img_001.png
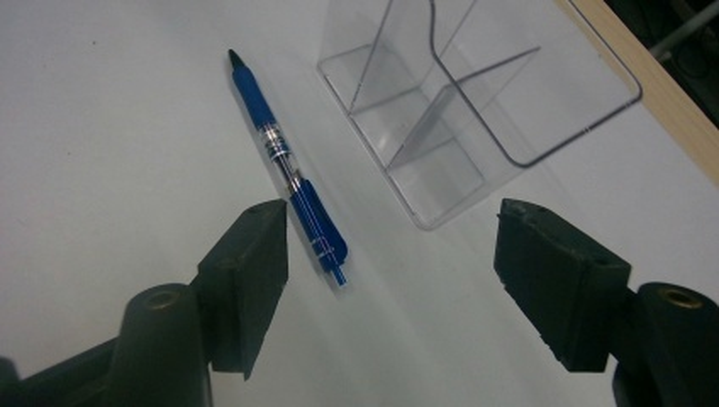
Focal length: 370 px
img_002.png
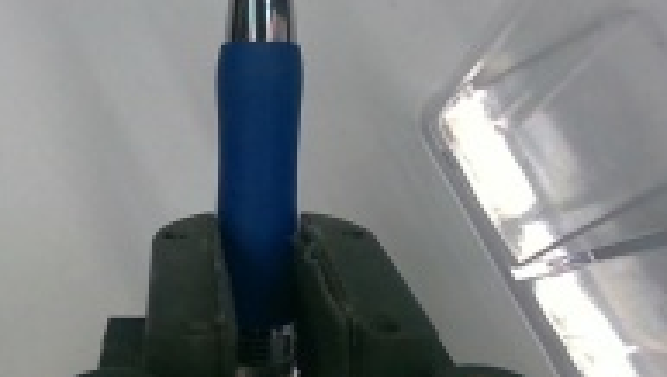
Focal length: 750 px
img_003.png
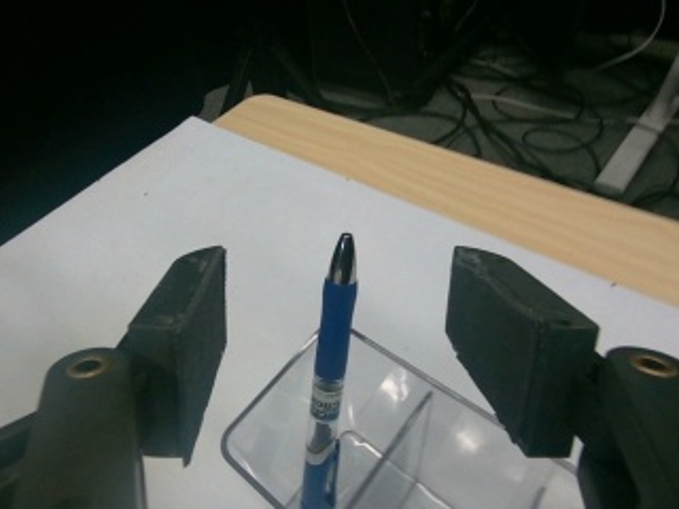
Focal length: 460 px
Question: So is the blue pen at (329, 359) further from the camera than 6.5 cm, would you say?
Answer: Yes.

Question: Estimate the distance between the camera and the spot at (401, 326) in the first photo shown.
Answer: It's roughly 18.6 cm from the lens.

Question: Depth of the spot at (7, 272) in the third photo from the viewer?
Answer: Estimated at 35.3 cm.

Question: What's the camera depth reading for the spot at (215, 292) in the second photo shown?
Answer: 7.8 cm, roughly.

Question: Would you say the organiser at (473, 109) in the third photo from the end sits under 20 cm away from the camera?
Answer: Yes.

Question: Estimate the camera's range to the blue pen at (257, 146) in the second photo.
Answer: Estimated at 8.6 cm.

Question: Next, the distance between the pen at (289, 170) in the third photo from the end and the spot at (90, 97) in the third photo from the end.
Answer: Just about 11.0 cm.

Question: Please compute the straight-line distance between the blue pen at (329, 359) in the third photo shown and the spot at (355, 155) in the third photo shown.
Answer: It's about 32.4 cm.

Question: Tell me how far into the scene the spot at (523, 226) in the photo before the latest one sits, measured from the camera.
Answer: 17.2 cm or so.

